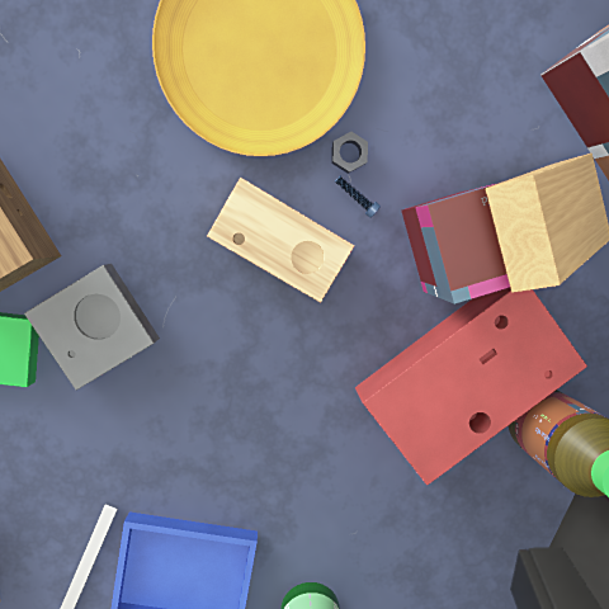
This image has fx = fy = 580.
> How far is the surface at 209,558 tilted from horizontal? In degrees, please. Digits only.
0
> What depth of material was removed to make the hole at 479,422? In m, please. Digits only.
0.03
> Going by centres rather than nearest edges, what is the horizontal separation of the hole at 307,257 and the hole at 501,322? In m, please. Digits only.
0.15
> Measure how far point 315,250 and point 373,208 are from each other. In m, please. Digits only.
0.06
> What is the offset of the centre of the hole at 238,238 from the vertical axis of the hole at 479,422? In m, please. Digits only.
0.22
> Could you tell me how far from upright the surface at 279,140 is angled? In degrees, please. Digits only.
68
